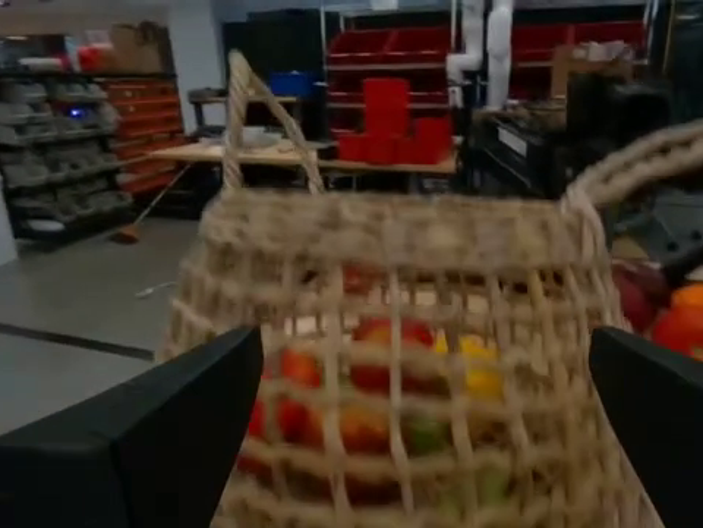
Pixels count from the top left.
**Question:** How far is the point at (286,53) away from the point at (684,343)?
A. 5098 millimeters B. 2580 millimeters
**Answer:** A

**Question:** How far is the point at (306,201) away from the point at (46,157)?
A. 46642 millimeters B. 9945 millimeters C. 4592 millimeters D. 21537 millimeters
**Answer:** C

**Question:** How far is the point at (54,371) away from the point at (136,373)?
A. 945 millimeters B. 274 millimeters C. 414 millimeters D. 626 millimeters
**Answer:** C

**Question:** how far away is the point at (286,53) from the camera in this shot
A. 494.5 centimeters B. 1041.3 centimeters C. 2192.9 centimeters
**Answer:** A

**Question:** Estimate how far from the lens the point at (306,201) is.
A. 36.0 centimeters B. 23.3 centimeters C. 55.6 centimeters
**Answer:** B

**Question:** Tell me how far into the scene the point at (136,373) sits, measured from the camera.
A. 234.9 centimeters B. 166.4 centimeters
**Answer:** A

